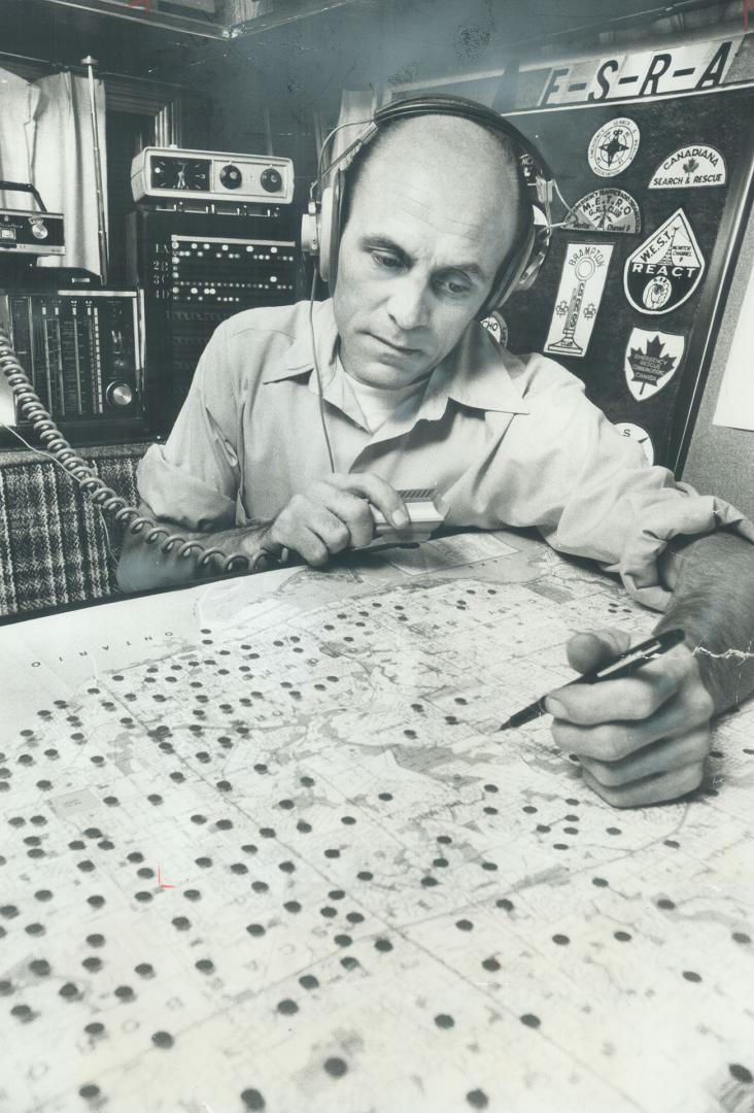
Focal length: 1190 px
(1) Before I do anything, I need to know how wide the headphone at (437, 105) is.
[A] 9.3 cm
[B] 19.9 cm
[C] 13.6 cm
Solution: [B] 19.9 cm
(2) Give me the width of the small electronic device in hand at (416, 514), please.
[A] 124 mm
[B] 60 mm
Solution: [B] 60 mm
